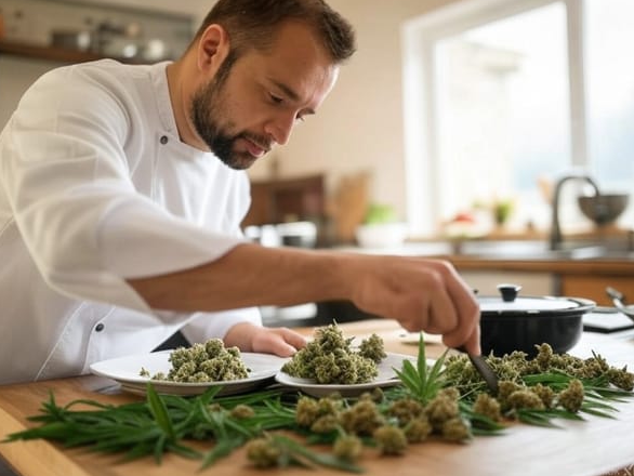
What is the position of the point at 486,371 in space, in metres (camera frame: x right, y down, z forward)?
(0.22, 0.17, 0.87)

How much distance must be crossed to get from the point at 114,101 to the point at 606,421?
100cm

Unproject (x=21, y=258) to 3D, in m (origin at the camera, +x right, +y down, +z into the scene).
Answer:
(-0.56, 0.04, 1.28)

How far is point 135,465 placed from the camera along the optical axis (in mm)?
684

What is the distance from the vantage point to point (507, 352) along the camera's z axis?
3.67ft

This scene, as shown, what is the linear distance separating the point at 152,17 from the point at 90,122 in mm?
4826

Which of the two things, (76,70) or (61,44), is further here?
(61,44)

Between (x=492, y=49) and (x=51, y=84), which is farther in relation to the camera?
(x=492, y=49)

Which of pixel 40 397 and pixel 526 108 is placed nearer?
pixel 40 397

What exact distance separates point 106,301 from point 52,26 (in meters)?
4.89

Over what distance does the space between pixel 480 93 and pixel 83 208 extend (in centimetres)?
378

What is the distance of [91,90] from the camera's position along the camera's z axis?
3.95 feet

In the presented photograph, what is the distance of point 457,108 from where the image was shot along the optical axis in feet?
14.6

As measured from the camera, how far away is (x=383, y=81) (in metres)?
4.59

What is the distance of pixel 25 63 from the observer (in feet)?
16.4

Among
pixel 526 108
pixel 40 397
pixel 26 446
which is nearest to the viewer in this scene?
pixel 26 446

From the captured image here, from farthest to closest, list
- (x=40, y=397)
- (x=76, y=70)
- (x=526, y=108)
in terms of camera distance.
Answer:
(x=526, y=108)
(x=76, y=70)
(x=40, y=397)

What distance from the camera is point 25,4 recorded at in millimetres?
4950

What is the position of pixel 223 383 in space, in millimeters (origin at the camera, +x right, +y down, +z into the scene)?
(-127, 198, 921)

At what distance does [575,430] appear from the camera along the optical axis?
0.77 m

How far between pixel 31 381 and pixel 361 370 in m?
0.64

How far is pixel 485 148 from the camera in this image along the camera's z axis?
4.24m

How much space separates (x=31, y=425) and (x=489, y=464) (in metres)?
0.56
